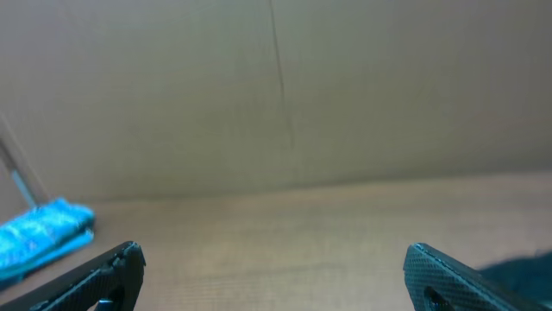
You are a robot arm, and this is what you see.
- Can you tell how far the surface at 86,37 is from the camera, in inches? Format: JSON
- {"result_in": 23.8}
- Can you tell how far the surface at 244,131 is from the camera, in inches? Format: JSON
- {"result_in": 24.7}
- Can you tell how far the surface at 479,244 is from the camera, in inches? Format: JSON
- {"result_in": 15.0}
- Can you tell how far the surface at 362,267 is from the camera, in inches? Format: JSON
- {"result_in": 15.1}
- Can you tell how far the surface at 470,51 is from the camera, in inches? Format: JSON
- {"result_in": 19.0}
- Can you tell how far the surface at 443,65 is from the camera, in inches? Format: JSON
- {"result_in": 19.7}
